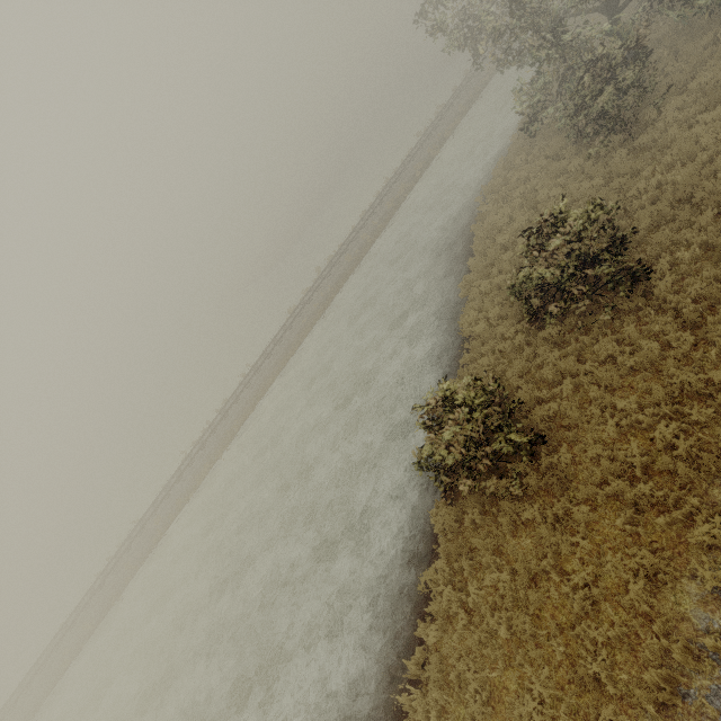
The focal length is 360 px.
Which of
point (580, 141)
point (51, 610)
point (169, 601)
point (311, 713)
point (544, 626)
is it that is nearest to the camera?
point (544, 626)

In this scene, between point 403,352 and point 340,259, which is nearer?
point 403,352

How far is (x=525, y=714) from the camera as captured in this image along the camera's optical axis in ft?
20.5

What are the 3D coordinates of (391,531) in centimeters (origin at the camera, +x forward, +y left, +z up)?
(1136, -98, -538)

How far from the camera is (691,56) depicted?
13.1 m

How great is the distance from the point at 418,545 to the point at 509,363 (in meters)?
6.27

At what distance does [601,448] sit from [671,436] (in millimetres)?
1272

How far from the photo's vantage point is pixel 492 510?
916 centimetres

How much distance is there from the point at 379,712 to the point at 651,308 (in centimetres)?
1201

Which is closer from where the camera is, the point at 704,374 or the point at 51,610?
the point at 704,374

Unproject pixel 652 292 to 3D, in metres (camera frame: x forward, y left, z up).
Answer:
(9.59, -7.77, 1.81)

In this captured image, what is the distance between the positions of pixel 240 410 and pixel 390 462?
56.1 feet

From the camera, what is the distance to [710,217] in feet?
30.2

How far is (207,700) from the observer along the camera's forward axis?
511 inches

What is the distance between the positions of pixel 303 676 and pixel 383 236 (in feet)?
89.6

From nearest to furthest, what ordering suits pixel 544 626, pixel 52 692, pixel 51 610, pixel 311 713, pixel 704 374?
pixel 544 626 < pixel 704 374 < pixel 311 713 < pixel 52 692 < pixel 51 610

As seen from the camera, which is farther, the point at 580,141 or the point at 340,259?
the point at 340,259

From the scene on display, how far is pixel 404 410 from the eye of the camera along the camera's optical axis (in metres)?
14.4

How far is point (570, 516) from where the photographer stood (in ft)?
26.0
